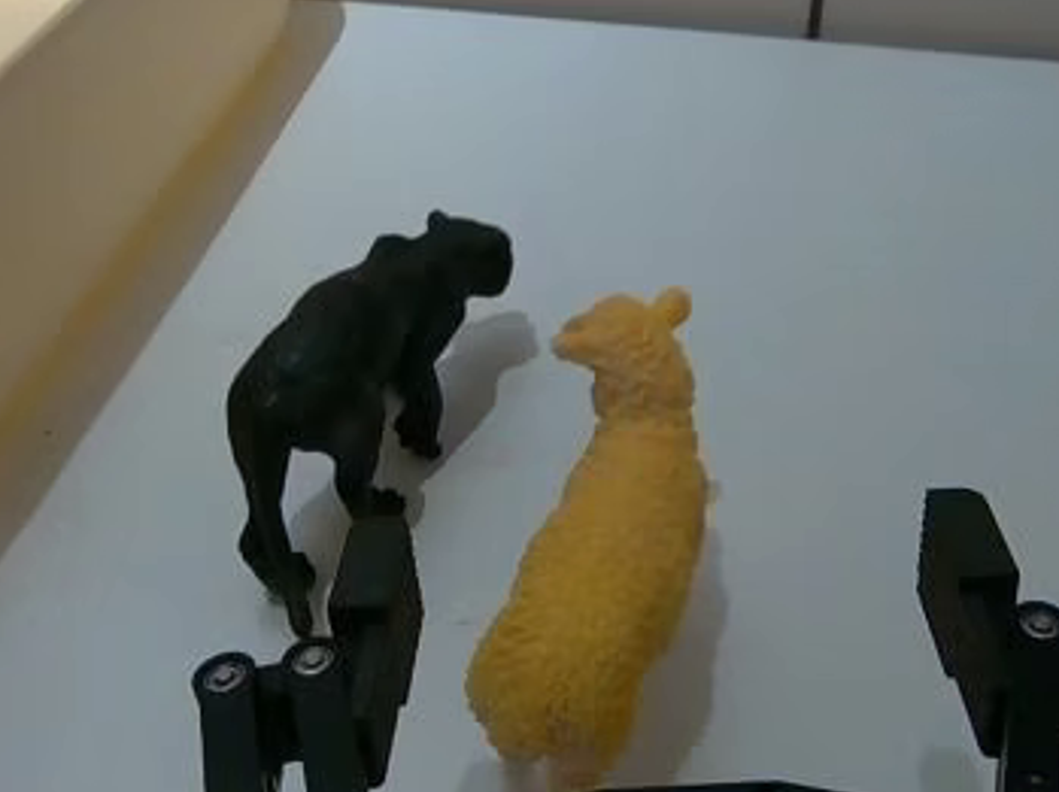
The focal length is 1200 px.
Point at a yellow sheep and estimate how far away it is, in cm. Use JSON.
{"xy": [599, 590], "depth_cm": 19.4}
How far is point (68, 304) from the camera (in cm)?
29.3
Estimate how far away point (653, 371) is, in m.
0.220
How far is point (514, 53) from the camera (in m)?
0.427
